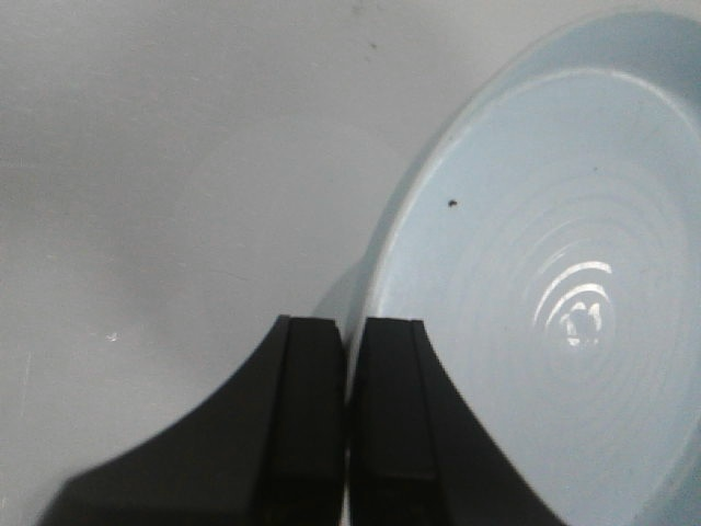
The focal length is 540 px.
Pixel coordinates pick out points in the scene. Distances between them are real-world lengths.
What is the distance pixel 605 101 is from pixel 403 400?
102 millimetres

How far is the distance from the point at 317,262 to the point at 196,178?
58 millimetres

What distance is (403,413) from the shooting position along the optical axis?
3.27 inches

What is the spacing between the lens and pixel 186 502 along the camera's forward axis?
61mm

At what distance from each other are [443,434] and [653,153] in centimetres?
11.4

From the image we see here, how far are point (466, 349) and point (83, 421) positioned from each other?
0.428ft

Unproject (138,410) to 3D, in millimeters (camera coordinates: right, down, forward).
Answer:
(-74, 60, 189)

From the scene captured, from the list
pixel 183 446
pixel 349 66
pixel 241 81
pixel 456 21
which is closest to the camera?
pixel 183 446

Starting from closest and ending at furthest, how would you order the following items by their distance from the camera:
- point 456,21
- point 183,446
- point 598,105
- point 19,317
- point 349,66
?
point 183,446 < point 598,105 < point 19,317 < point 349,66 < point 456,21

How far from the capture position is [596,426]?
0.159 meters

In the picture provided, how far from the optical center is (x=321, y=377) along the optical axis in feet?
0.304

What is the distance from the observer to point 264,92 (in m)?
0.203

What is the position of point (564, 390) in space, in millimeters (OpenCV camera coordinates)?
(60, 42, 151)

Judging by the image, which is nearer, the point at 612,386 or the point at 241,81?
the point at 612,386

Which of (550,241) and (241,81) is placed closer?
(550,241)

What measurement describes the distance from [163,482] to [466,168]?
0.094m

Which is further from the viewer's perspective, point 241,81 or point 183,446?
point 241,81

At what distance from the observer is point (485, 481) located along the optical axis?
0.233ft

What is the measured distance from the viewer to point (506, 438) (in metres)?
0.145

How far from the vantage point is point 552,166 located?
0.139 m

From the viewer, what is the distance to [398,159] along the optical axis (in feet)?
0.766

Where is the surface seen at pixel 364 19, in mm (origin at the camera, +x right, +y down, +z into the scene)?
(5, -90, 221)
